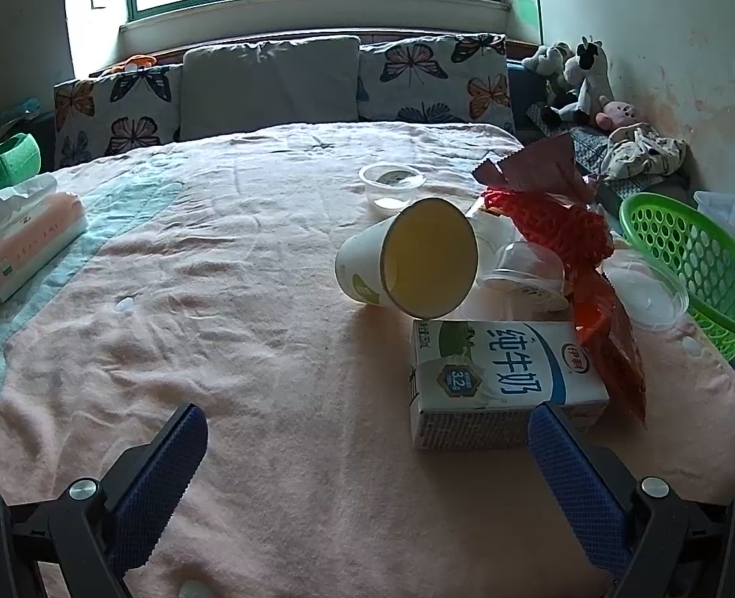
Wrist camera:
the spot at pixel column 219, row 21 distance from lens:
1528 millimetres
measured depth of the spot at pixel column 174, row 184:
480 millimetres
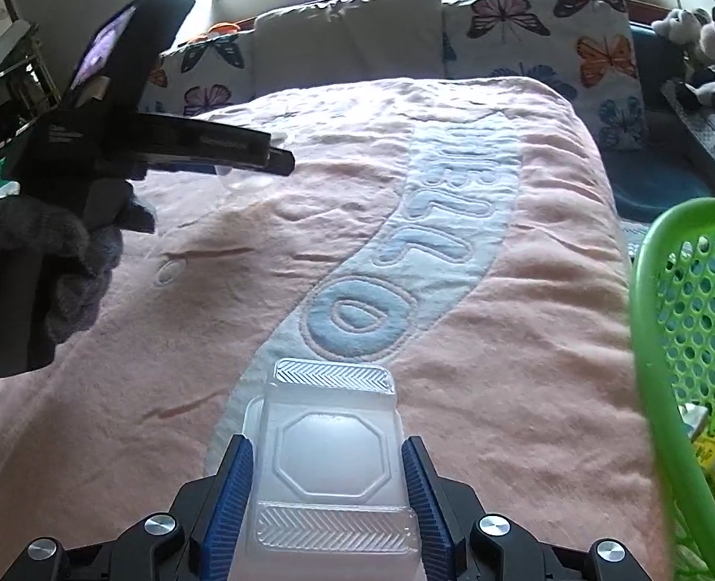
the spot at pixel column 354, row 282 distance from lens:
219 millimetres
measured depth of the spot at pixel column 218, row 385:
184 millimetres
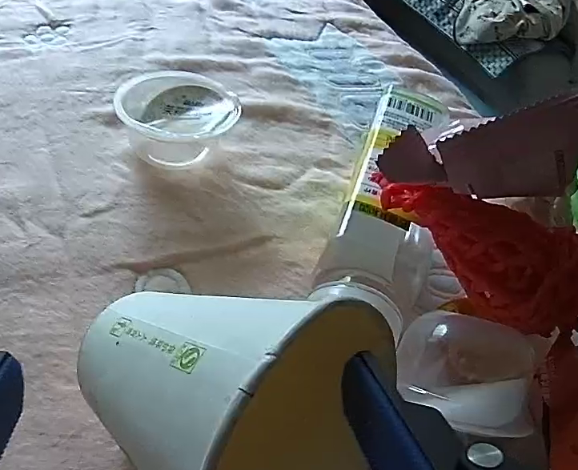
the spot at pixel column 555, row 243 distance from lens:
169 millimetres
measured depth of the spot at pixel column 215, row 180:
268 millimetres
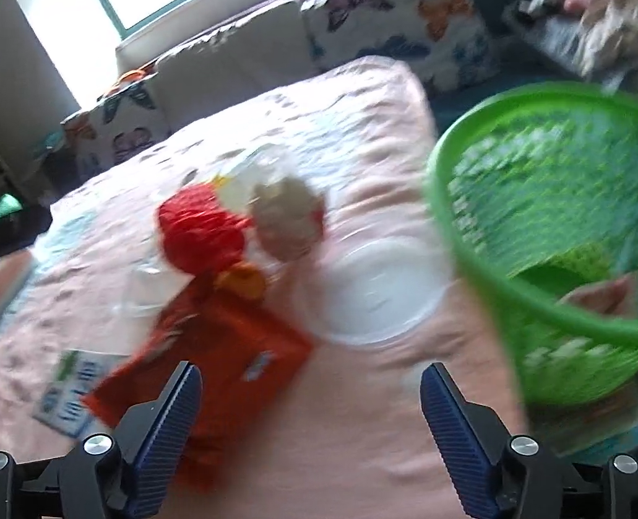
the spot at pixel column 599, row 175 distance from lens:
315 millimetres
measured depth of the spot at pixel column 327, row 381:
199 millimetres
